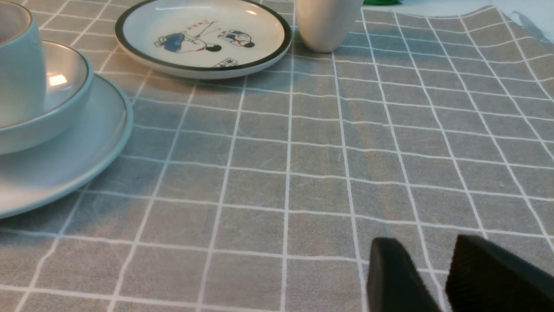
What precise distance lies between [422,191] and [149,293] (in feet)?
0.69

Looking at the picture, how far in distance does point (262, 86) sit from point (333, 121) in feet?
0.28

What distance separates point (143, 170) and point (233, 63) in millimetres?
165

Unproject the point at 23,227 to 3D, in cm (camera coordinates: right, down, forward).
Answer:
(-16.6, 4.1, 25.1)

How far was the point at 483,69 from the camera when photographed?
0.46 meters

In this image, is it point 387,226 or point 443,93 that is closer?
point 387,226

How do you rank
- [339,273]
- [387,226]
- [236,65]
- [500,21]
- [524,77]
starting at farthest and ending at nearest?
[500,21]
[524,77]
[236,65]
[387,226]
[339,273]

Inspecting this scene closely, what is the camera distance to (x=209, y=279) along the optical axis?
0.24m

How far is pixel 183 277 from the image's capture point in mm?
236

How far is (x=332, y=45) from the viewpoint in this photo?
0.45 metres

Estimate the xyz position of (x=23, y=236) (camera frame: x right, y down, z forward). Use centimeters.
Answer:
(-16.3, 4.6, 24.6)

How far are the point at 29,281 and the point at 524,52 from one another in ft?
1.88

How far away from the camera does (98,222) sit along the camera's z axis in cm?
25.9

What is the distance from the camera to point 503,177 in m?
0.33

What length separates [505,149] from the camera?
0.36 m

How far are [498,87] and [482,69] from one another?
40mm

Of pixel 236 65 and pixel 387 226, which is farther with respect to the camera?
pixel 236 65

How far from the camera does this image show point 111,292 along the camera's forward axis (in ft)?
0.74

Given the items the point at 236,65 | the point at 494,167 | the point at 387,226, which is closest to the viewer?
the point at 387,226

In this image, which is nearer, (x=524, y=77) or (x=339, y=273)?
(x=339, y=273)

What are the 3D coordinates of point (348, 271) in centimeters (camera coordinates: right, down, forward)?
(4.1, 6.9, 25.1)

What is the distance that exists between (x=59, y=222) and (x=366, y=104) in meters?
0.28

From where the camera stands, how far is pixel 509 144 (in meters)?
0.36
